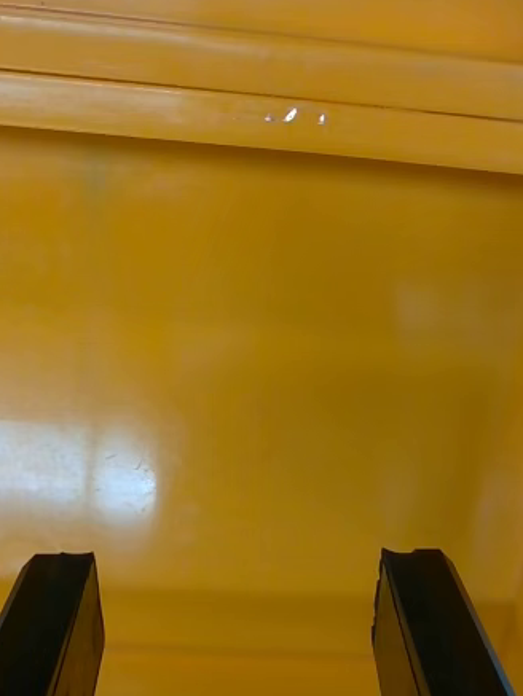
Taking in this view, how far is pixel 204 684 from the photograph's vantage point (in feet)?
1.096

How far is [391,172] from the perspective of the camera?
247 mm

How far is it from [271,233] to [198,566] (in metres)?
0.173

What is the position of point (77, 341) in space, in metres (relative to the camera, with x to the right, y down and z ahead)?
(-0.079, -0.003, 0.269)

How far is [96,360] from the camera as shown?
27.3cm

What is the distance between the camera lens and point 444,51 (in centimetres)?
22.9

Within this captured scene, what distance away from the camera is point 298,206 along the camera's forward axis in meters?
0.250

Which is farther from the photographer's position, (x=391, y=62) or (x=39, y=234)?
(x=39, y=234)

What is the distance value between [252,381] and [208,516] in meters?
0.076

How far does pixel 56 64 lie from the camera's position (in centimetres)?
16.5

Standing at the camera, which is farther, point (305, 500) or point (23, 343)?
point (305, 500)

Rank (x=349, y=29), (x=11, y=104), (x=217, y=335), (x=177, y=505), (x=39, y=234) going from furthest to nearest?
1. (x=177, y=505)
2. (x=217, y=335)
3. (x=39, y=234)
4. (x=349, y=29)
5. (x=11, y=104)

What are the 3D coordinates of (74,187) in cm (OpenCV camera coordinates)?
(-7.4, -6.4, 24.1)

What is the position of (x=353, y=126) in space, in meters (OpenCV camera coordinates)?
(0.027, -0.064, 0.177)

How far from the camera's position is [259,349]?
276mm

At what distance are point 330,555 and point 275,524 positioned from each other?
3.4 centimetres

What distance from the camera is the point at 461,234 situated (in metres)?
0.260

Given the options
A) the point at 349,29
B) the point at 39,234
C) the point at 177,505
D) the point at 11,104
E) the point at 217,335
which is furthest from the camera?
the point at 177,505

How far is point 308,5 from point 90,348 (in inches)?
6.47

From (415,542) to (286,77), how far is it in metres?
0.244

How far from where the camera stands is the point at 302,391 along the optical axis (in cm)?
28.6

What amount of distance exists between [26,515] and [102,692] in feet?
0.321

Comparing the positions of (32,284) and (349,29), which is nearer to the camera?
(349,29)
